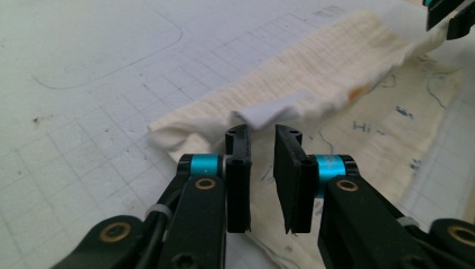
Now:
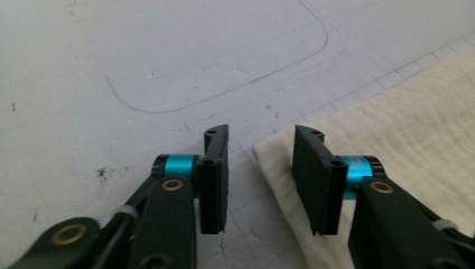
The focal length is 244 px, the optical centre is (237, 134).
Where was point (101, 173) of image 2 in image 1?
[35, 120]
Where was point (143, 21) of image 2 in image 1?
[56, 43]
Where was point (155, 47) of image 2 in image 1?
[65, 56]
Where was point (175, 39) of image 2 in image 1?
[79, 50]
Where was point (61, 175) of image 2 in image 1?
[8, 125]
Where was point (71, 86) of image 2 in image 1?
[8, 83]
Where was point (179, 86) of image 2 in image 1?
[83, 73]
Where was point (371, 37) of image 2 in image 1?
[211, 30]
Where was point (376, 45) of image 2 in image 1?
[214, 33]
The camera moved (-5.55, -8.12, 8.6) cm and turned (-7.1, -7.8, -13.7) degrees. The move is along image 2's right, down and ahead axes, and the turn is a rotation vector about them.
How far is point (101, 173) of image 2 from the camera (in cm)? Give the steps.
In image 1: (35, 120)
Lens distortion: small
With the camera's turn undone = (35, 120) rotated by (7.1, 7.8, 13.7) degrees = (93, 52)
Shift in y = 52 - 173 = -121 px
Pixels from centre = 52 - 134 = -82 px
Depth = (focal length · move down - pixels from centre · move ahead) / shift = (244 · (-8.12) - (-82) · 8.6) / (-121) = (-1981.28 - (-705.2)) / (-121) = -1276.08 / (-121) = 10.5 cm
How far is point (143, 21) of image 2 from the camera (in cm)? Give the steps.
In image 1: (56, 43)
Lens distortion: small
With the camera's turn undone = (56, 43) rotated by (7.1, 7.8, 13.7) degrees = (122, -21)
Shift in y = -21 - 21 = -42 px
Pixels from centre = -21 - 134 = -155 px
Depth = (focal length · move down - pixels from centre · move ahead) / shift = (244 · (-8.12) - (-155) · 8.6) / (-42) = (-1981.28 - (-1333)) / (-42) = -648.28 / (-42) = 15.4 cm
